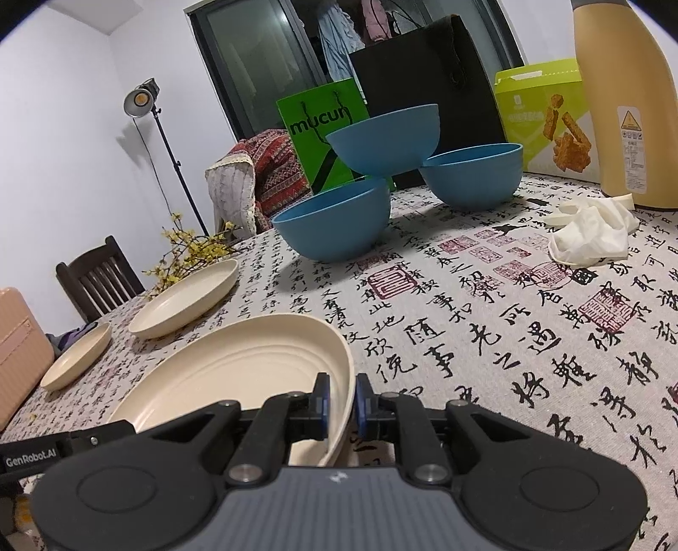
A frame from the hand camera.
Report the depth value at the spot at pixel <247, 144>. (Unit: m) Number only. 1.1
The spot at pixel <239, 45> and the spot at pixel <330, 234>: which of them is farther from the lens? spot at pixel <239, 45>
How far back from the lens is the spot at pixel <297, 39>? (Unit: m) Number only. 1.6
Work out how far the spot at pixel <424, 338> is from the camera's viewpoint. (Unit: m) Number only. 0.2
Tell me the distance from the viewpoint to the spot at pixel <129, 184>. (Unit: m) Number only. 1.4
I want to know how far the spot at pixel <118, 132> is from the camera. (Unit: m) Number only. 1.4
